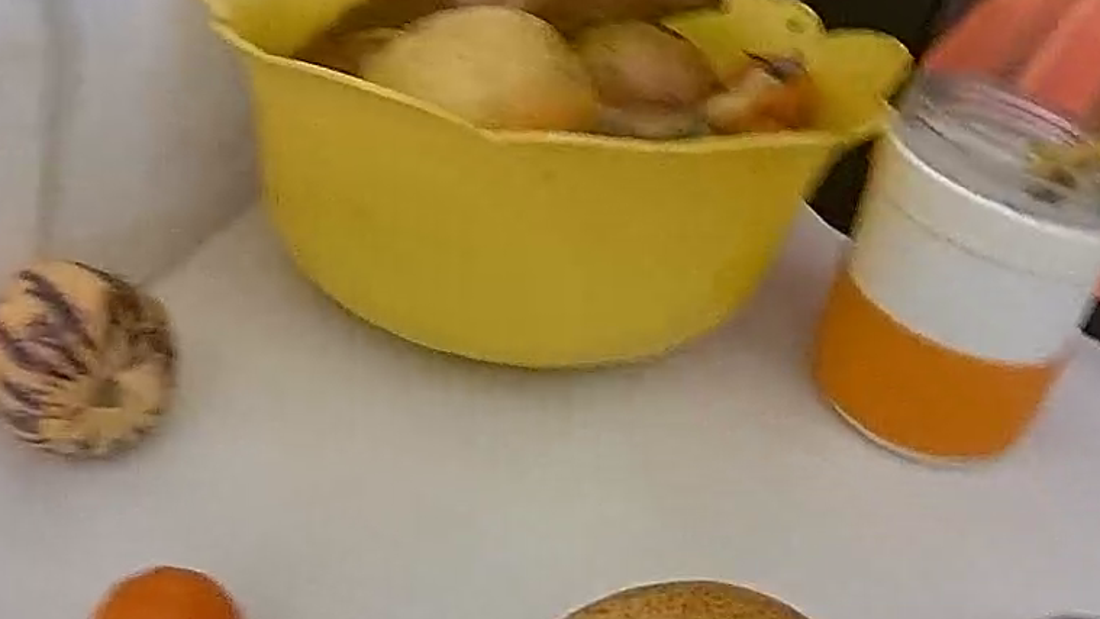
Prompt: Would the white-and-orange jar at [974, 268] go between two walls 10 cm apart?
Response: yes

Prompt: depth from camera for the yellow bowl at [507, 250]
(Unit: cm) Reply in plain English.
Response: The depth of the yellow bowl at [507, 250] is 26.7 cm.

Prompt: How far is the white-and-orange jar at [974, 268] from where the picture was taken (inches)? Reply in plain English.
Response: The distance from the camera to the white-and-orange jar at [974, 268] is 11.5 in.

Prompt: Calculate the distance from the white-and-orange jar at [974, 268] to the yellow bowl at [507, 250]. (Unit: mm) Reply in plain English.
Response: The white-and-orange jar at [974, 268] and the yellow bowl at [507, 250] sit about 130 mm from each other.

